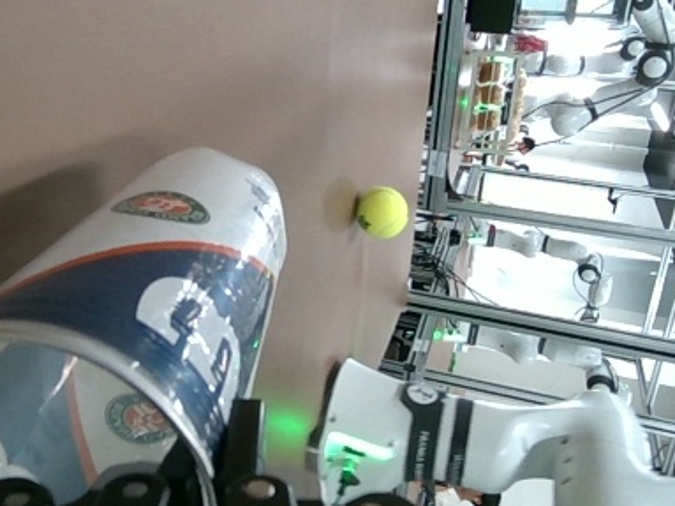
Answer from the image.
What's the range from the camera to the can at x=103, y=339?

0.124 m.

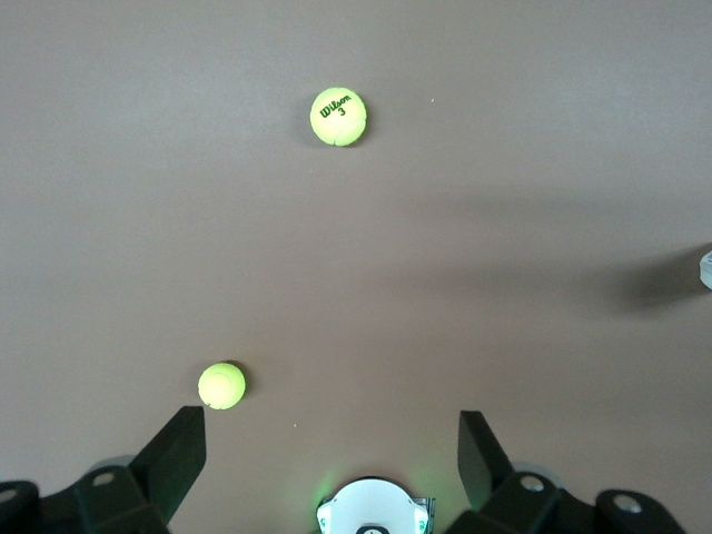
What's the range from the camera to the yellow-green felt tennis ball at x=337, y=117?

0.510 m.

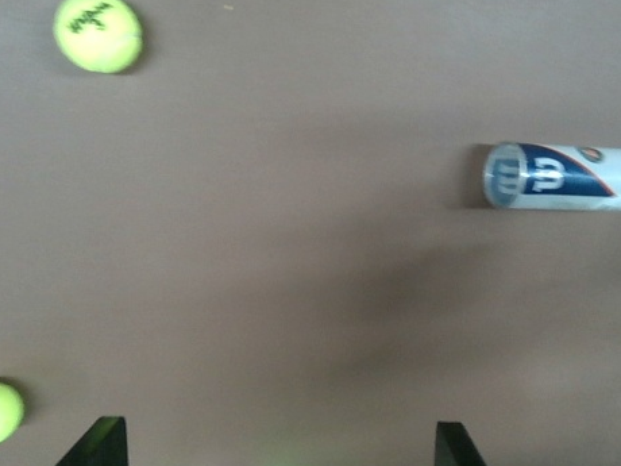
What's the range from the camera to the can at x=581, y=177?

0.566 m.

